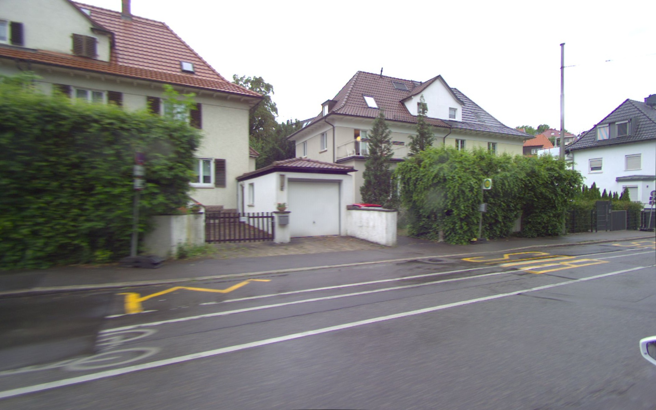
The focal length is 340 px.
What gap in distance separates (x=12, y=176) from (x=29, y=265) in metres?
1.77

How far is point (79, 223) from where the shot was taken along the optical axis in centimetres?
733

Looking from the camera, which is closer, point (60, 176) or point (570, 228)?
point (60, 176)

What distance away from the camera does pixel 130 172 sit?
7698 millimetres

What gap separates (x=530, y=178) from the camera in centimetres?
1504

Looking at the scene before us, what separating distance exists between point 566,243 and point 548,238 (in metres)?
0.64

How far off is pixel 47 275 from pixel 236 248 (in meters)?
4.72

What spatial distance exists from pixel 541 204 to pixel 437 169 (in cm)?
719

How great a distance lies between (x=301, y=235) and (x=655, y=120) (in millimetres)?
35929

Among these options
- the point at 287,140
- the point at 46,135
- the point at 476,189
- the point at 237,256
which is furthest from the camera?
the point at 287,140

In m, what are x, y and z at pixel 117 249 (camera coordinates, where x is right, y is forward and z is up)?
(-5.01, 7.91, -0.95)

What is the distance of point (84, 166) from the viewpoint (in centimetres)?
732

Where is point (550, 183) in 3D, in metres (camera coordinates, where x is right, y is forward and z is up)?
(10.82, 16.55, 1.12)

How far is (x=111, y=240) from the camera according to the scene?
25.6ft

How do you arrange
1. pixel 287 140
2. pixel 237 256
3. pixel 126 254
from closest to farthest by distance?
1. pixel 126 254
2. pixel 237 256
3. pixel 287 140

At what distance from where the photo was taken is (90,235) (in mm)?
7552

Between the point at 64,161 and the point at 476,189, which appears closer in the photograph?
the point at 64,161

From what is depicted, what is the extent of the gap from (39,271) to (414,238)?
11491mm

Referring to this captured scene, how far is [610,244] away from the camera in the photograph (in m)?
13.3

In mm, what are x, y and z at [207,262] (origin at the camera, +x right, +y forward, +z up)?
(-3027, 8284, -1305)

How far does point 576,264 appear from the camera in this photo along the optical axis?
347 inches

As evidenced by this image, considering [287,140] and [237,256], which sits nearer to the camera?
[237,256]

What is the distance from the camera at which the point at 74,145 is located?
7.21 m
